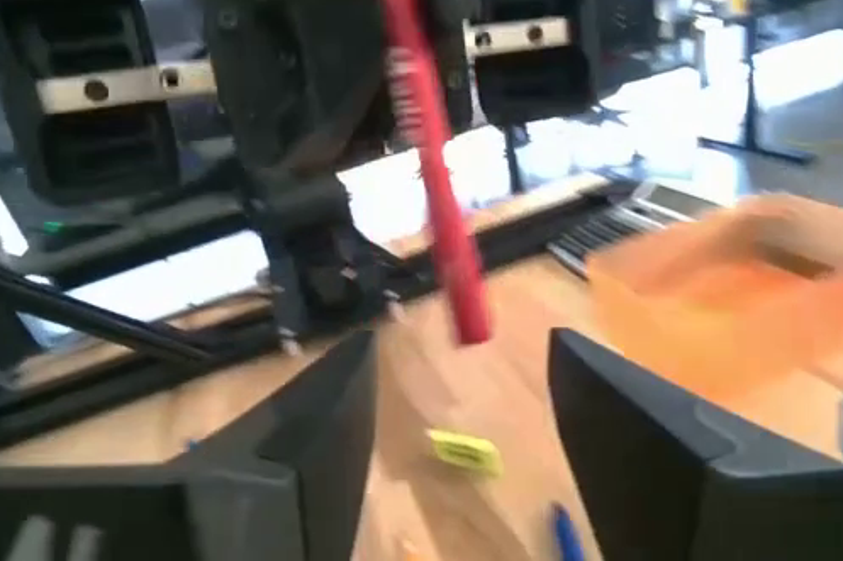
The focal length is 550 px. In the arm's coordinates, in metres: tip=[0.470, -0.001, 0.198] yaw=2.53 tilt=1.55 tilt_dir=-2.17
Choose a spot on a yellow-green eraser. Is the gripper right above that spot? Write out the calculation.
Yellow-green eraser: pixel (458, 449)
Going straight down, the gripper lands: below the image
Gap right in the image ~ -0.029 m
Gap up in the image ~ 0.185 m
Image right, in the arm's axes = (cos(yaw), sin(yaw)) = (cos(2.53), sin(2.53)) = (-0.819, 0.574)
Image up, in the arm's axes = (-sin(yaw), cos(yaw)) = (-0.574, -0.819)
Move = gap right * image right + gap up * image up = -0.029 * (-0.819, 0.574) + 0.185 * (-0.574, -0.819) = (-0.082, -0.168) m
Goal = tip + move = (0.470, -0.001) + (-0.082, -0.168) = (0.388, -0.169) m
Length of the move = sqrt((-0.082)**2 + (-0.168)**2) = 0.187 m
Lined up (within 0.02 m)? 0.187 >= 0.02, so no
